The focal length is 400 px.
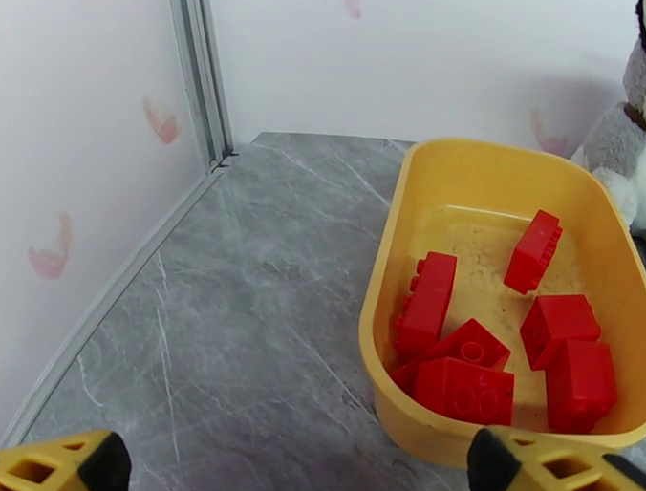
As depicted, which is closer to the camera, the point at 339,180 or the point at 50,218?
the point at 50,218

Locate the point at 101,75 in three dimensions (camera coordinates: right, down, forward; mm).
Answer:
(-203, -160, 306)

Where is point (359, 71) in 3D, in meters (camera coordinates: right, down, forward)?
(0.043, -0.194, 0.417)

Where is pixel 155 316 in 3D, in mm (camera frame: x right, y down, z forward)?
(-116, 49, 260)

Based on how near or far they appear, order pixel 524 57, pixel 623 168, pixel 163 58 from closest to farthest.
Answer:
1. pixel 623 168
2. pixel 524 57
3. pixel 163 58

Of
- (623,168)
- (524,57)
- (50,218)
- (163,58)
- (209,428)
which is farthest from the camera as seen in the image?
(163,58)

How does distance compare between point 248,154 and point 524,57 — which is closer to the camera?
point 524,57

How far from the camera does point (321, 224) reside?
1.093ft

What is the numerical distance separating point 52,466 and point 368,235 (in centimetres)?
28.0

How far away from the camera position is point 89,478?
0.066 metres

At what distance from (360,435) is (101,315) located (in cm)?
20.4

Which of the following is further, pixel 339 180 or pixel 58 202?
pixel 339 180

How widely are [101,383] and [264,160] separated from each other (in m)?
0.291

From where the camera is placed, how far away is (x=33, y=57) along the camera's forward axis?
8.88 inches

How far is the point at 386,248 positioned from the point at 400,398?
8.2 centimetres

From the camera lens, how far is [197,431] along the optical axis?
192mm

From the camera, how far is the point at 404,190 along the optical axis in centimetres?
24.4

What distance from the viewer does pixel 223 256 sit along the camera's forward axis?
308 millimetres

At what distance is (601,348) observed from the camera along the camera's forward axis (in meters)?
0.175

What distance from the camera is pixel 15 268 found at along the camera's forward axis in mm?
244

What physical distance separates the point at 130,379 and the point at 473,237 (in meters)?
0.267

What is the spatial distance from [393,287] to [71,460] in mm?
183

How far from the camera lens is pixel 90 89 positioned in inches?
11.66
